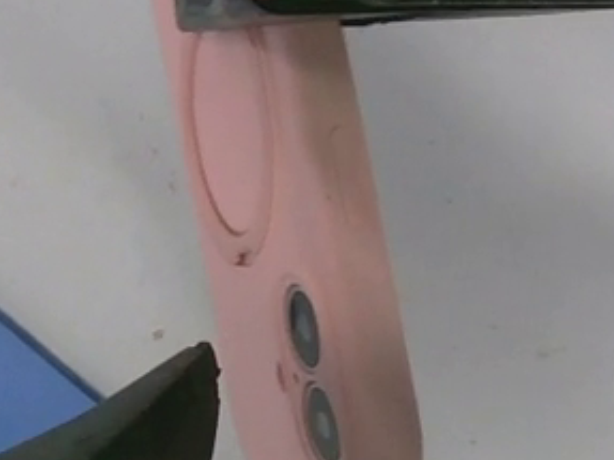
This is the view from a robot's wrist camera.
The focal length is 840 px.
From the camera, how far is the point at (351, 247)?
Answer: 5.6 in
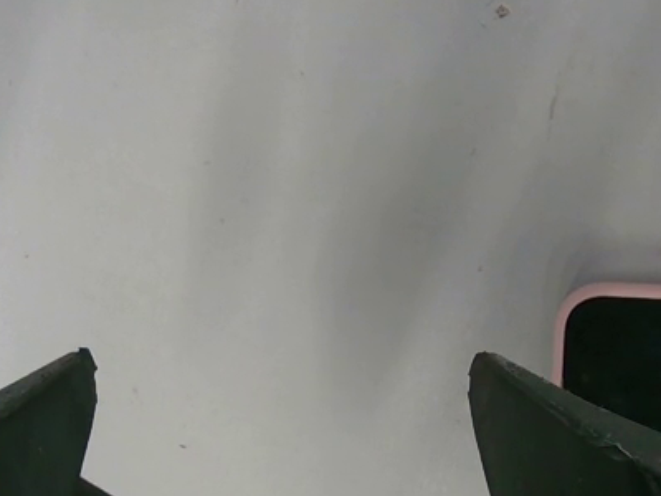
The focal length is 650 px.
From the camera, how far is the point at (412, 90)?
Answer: 9.5 in
